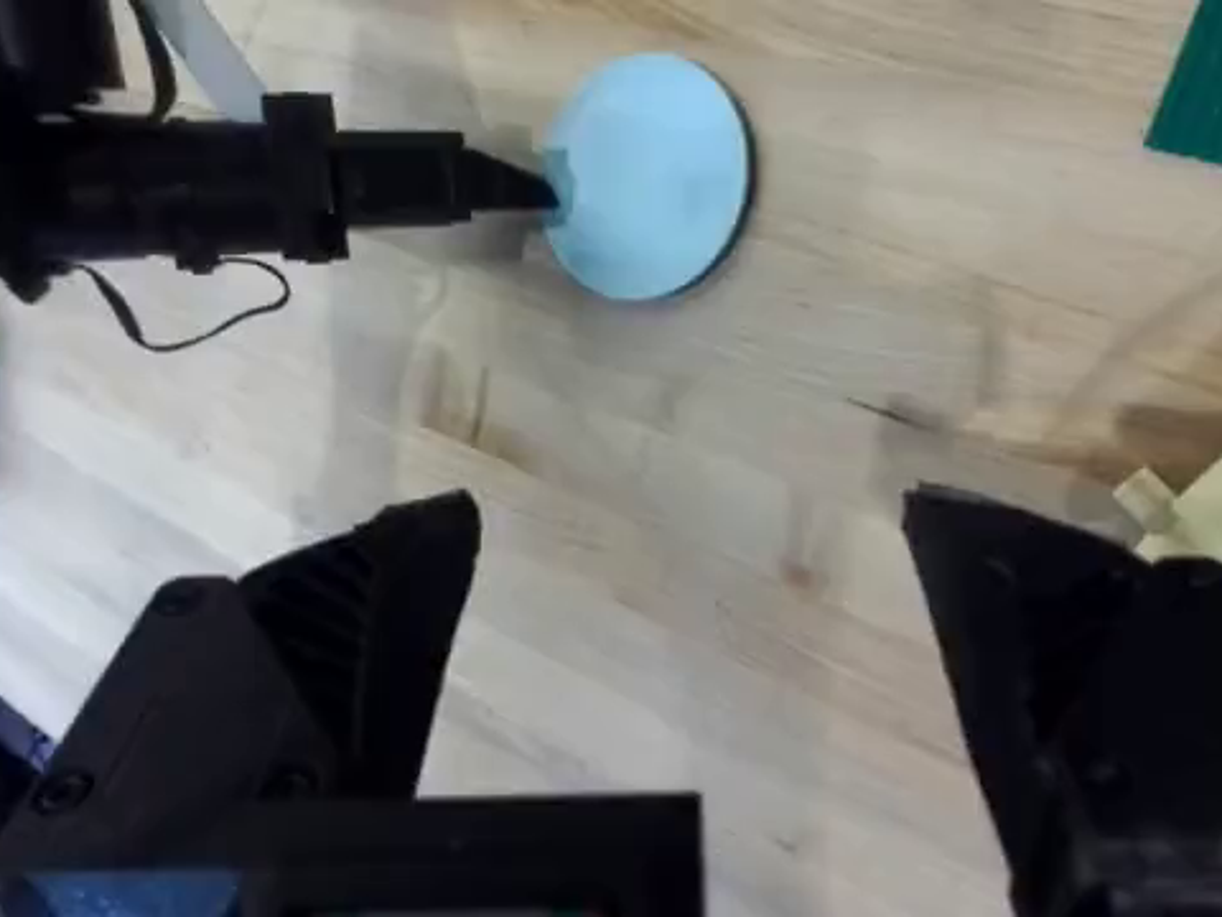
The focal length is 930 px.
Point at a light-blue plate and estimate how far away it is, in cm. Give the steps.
Pixel: (650, 156)
Edge pixels: (647, 54), (647, 299)
Apparent size = 299 - 54 = 245 px
Real size: about 11.4 cm
Distance from the camera = focal length * real size / apparent size = 930 * 11.4 / 245 = 43.3 cm
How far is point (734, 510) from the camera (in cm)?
44.1
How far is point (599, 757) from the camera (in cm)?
48.8
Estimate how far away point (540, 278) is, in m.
0.482
